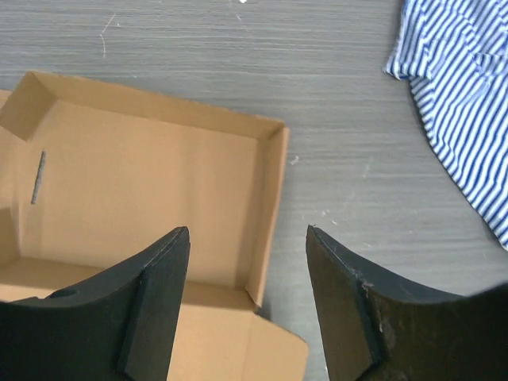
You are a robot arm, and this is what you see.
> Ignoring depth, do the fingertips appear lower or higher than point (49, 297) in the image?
higher
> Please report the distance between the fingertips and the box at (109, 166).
25.9 cm
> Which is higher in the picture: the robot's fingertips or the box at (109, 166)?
the box at (109, 166)
